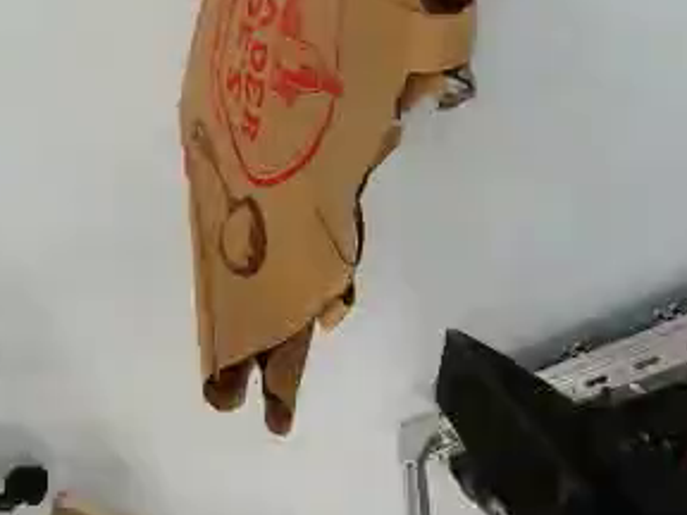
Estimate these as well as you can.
camera-to-spot at (x=616, y=389) distance = 67.3 centimeters
farthest of the spot at (x=537, y=356) and the spot at (x=492, y=101) = the spot at (x=537, y=356)
the spot at (x=125, y=94) z-depth = 55.1 centimeters
the spot at (x=182, y=380) distance from viewpoint = 85.2 centimeters
the spot at (x=556, y=482) depth estimate = 13.8 centimeters
the spot at (x=251, y=251) observed depth = 32.5 centimeters
